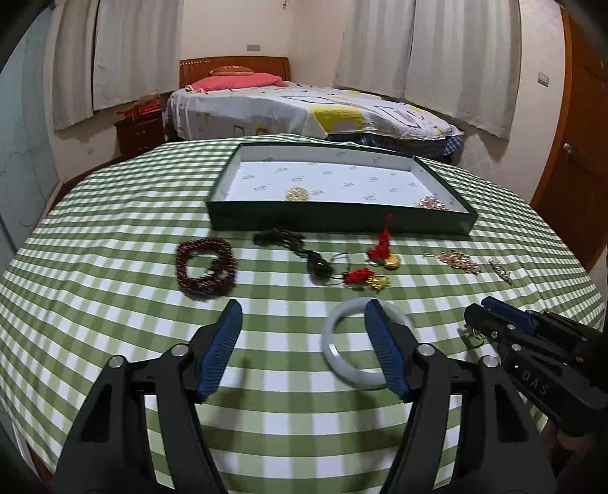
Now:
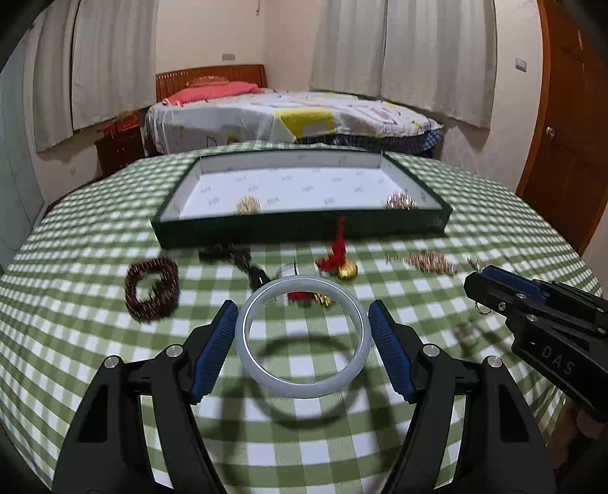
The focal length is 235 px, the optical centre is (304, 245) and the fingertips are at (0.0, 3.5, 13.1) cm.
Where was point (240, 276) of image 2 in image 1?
[297, 260]
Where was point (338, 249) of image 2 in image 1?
[384, 243]
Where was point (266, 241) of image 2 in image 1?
[314, 230]
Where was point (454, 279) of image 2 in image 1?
[478, 277]
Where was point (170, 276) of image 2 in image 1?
[225, 255]
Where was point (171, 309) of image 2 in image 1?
[229, 287]
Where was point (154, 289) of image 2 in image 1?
[209, 267]
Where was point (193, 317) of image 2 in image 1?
[253, 296]
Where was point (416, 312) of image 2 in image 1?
[449, 302]
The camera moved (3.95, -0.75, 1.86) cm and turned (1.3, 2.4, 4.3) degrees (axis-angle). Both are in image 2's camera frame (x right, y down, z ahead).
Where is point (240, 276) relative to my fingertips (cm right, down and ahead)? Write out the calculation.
Same point in image 1: (297, 260)
Lens distortion: small
With the camera's turn undone = (297, 260) rotated by (-1.3, -2.4, -4.3) degrees = (288, 266)
Shift in x = 288 - 240 = 48 px
Pixels from centre = 288 - 304 = -16 px
Depth = (focal length * move right - pixels from centre * move ahead) / shift = (235 * 3.95 - (-16) * 1.86) / 48 = (928.25 - (-29.76)) / 48 = 958.01 / 48 = 20.0 cm
Right of the camera: about -5.6 cm
Down from the camera: about 2.8 cm
From the fingertips = (right, down, depth) - fingertips = (-5.6, 2.8, 20.0) - (0.0, 3.5, 13.1) = (-5.6, -0.7, 6.9) cm
Would the fingertips close on that exact spot? no
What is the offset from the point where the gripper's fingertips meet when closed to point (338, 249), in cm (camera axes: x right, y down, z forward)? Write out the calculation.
Same point in image 1: (384, 243)
Lens distortion: too large to triangulate
Estimated depth: about 21.0 cm
Right of the camera = (x - centre x) * depth / focal length = (338 - 304) * 21.0 / 235 = 3.0 cm
Down from the camera = (y - centre y) * depth / focal length = (249 - 245) * 21.0 / 235 = 0.4 cm
From the fingertips = (right, down, depth) - fingertips = (3.0, 0.4, 21.0) - (0.0, 3.5, 13.1) = (3.0, -3.1, 7.9) cm
Would the fingertips close on that exact spot? no
